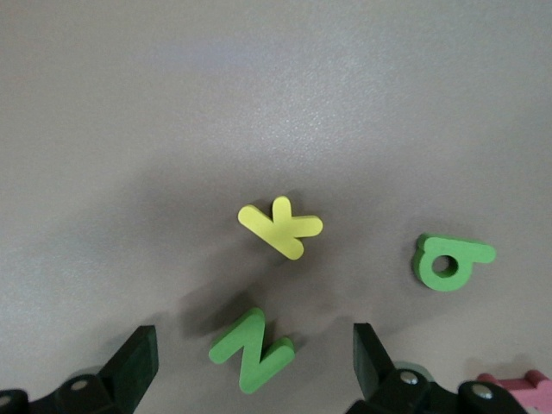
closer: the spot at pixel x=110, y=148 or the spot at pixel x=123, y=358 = the spot at pixel x=123, y=358
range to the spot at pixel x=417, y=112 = 14.8 cm
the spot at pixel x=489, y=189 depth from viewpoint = 15.2 cm
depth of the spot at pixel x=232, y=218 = 15.3 cm
